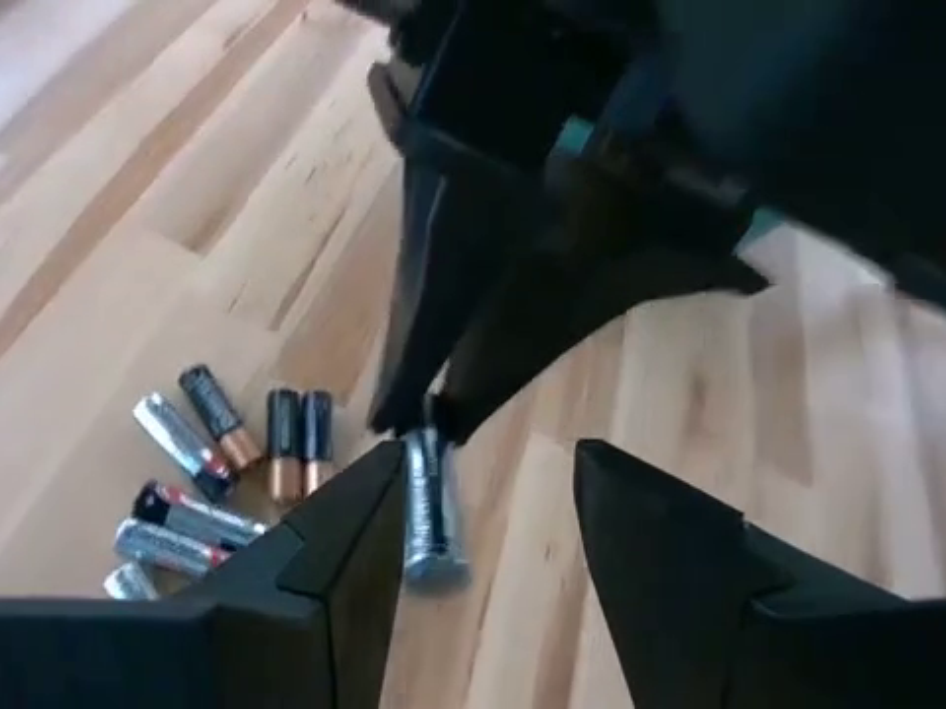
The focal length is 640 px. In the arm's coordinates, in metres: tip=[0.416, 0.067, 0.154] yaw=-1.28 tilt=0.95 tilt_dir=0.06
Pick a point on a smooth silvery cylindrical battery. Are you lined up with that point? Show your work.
Smooth silvery cylindrical battery: pixel (434, 562)
Where the gripper would land, going straight down: (459, 512)
Offset right in the image ≈ -0.006 m
Offset up in the image ≈ -0.011 m
Image right, in the arm's axes = (cos(yaw), sin(yaw)) = (cos(-1.28), sin(-1.28)) = (0.287, -0.958)
Image up, in the arm's axes = (-sin(yaw), cos(yaw)) = (0.958, 0.287)
Move = offset right * image right + offset up * image up = -0.006 * (0.287, -0.958) + (-0.011) * (0.958, 0.287) = (-0.012, 0.003) m
New position = tip + move = (0.416, 0.067) + (-0.012, 0.003) = (0.404, 0.070) m
Distance to move = sqrt((-0.012)^2 + 0.003^2) = 0.012 m
Lined up (within 0.02 m)? 0.012 < 0.02, so yes
